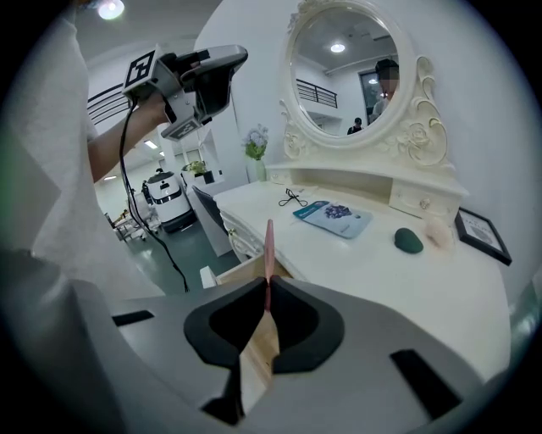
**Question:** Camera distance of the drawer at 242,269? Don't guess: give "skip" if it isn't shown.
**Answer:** 267 millimeters.

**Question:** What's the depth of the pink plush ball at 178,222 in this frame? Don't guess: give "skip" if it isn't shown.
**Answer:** skip

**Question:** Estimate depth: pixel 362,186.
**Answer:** 392 millimeters.

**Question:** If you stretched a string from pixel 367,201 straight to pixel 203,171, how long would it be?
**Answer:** 1468 millimeters.

